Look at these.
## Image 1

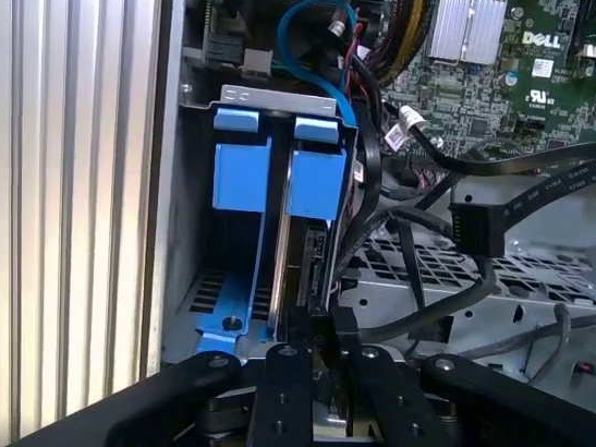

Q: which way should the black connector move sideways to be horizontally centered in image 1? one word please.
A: left
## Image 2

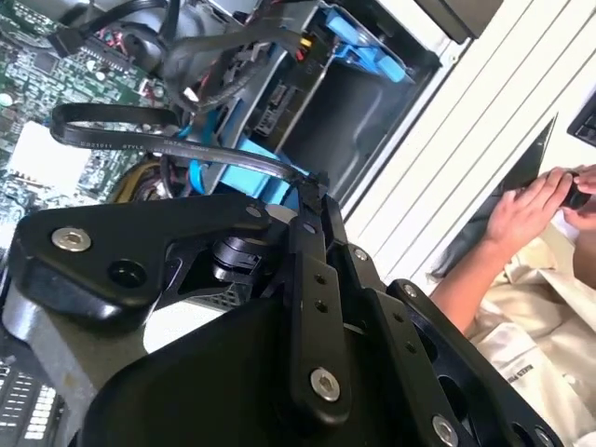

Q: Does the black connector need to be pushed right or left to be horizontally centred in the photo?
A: right
